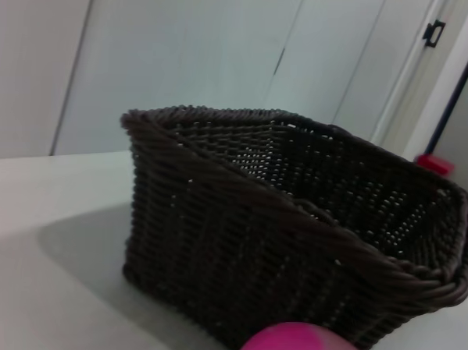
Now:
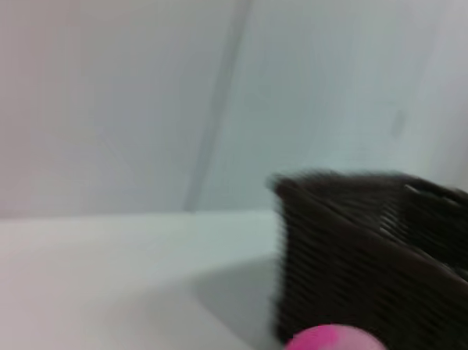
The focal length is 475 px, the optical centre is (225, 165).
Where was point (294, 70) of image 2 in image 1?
[167, 2]
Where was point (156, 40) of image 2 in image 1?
out of view
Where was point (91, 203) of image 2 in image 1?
out of view
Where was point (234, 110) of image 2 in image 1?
[103, 45]
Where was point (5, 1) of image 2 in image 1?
out of view
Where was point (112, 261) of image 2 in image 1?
out of view
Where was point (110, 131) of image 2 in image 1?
out of view
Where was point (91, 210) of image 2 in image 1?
out of view
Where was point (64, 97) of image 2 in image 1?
out of view
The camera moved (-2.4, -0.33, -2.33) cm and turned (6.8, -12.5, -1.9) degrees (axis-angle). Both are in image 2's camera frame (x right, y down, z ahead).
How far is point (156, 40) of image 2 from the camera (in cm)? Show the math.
In image 1: out of view, so can't triangulate
Depth ~ 49.1 cm
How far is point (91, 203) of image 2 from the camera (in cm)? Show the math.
In image 1: out of view, so can't triangulate
Depth ~ 52.5 cm
